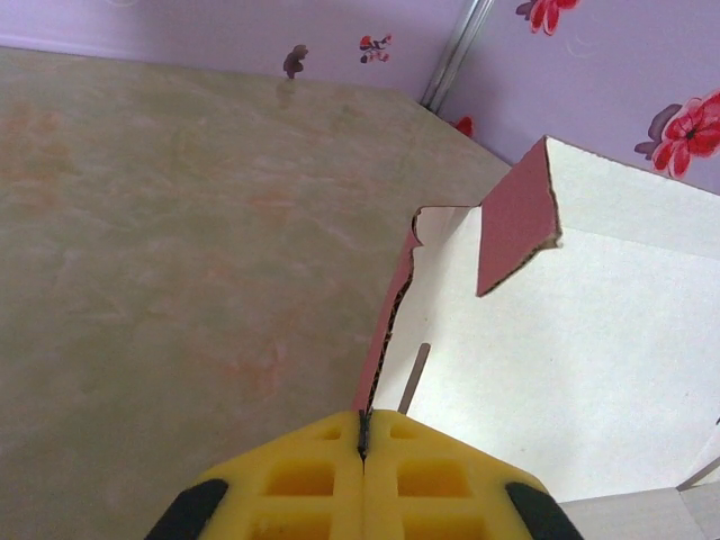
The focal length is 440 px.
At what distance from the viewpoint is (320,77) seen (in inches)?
23.37

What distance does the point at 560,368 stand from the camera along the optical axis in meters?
0.156

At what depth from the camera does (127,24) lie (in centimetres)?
39.9

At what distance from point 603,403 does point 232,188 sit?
262mm

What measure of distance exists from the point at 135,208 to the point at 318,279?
0.117 m

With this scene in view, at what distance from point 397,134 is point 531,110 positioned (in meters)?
0.279

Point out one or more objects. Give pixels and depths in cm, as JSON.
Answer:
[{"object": "white panel", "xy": [563, 371], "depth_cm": 15.7}]

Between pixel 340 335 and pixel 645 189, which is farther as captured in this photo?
pixel 340 335

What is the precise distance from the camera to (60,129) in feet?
0.962

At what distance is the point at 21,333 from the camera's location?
0.178m

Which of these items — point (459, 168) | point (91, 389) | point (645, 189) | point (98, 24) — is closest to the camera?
point (645, 189)

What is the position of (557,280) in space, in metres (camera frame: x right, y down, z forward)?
(0.062, 0.003, 0.138)

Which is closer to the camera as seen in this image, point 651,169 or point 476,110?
point 651,169

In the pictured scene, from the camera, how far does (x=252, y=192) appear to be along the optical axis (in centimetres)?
32.4

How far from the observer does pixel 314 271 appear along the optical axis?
280 mm

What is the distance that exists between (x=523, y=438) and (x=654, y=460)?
0.320ft

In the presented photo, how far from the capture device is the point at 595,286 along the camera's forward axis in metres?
0.144

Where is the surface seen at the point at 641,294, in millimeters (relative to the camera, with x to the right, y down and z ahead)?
(98, 9, 153)
